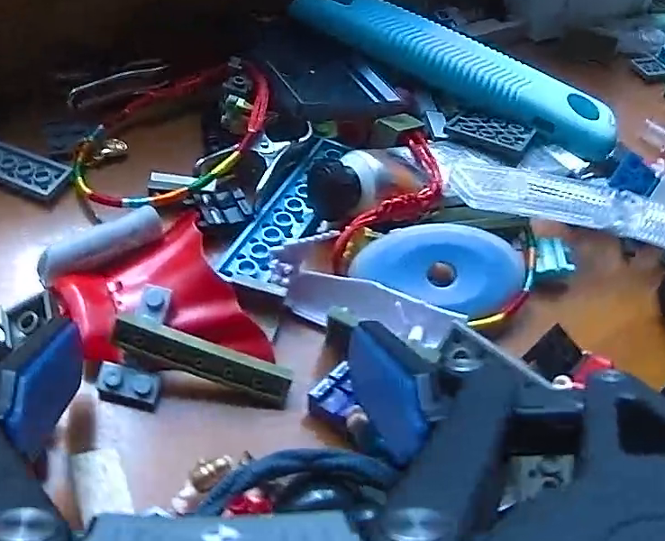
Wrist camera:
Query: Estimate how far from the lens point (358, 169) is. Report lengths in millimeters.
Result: 212 millimeters.
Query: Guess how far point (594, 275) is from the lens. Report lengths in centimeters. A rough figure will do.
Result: 23 centimeters.
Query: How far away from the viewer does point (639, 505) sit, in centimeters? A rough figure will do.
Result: 6 centimeters.
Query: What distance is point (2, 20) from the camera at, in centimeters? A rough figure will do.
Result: 22 centimeters.
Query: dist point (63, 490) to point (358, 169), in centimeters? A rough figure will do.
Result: 13 centimeters.
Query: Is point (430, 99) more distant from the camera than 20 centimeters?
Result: Yes.
